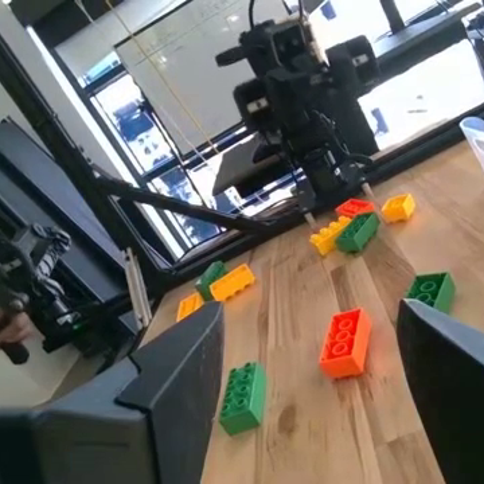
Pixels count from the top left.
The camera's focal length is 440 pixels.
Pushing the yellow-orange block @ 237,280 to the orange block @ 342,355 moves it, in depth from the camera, closer
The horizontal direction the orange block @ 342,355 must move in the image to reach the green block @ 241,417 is left.
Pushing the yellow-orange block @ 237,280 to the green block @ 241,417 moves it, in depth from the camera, closer
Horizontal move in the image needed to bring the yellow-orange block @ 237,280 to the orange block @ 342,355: right.
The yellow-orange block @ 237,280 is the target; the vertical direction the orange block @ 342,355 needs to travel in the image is up.
